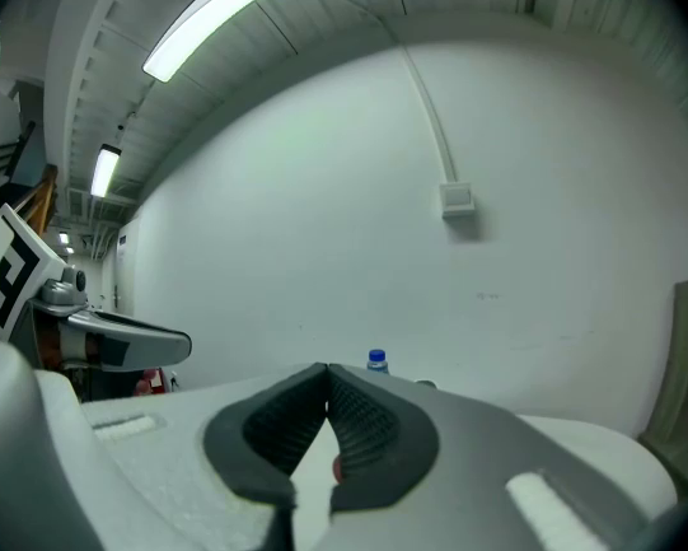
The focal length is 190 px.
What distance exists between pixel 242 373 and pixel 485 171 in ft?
4.07

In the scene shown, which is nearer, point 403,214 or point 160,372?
point 403,214

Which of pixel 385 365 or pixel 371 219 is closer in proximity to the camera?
pixel 385 365

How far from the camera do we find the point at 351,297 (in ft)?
2.02

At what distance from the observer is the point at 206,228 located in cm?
93.9

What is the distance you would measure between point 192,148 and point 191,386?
1.86 m

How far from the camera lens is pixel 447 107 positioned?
1.681 feet

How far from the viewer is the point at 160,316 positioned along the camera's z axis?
1177 mm

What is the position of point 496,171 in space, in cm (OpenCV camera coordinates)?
(47.4, -31.2, 46.4)

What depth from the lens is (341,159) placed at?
25.57 inches

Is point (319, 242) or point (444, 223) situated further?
point (319, 242)

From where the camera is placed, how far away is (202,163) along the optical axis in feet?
3.38

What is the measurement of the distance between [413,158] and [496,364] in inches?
26.57

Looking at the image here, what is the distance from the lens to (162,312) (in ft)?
3.84

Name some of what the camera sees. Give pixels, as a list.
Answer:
- dryer (425, 384)

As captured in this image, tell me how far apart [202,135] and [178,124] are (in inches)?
20.19

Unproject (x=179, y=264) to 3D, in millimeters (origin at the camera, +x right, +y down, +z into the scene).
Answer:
(-1125, -72, 1054)

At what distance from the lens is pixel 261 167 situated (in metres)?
0.80
